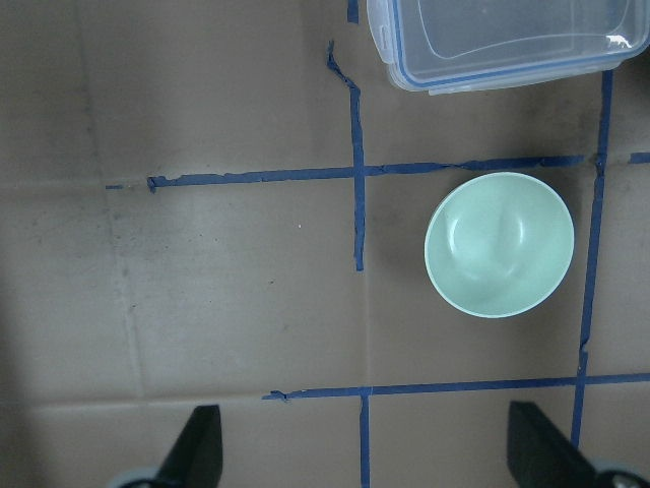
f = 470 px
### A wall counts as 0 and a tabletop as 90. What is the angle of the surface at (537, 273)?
23 degrees

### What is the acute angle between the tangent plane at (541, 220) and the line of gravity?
26 degrees

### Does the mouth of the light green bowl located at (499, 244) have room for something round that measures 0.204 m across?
no

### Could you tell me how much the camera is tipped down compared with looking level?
77 degrees

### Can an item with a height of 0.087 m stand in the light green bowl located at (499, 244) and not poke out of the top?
no

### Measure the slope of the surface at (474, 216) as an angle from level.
5 degrees

